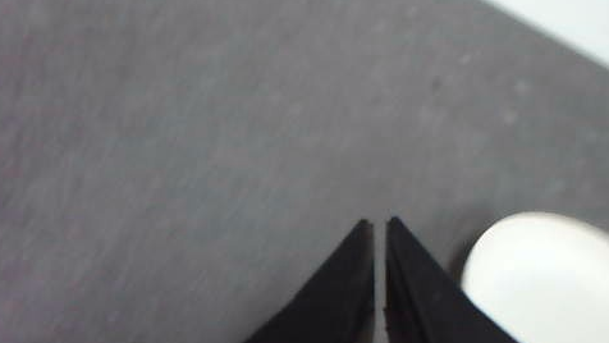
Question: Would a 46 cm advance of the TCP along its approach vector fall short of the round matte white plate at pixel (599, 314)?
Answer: No.

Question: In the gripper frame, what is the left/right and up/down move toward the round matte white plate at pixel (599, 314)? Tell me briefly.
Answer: You'd move 13.7 cm to the right and 18.6 cm down.

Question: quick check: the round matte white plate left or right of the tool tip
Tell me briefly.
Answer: Easy: right.

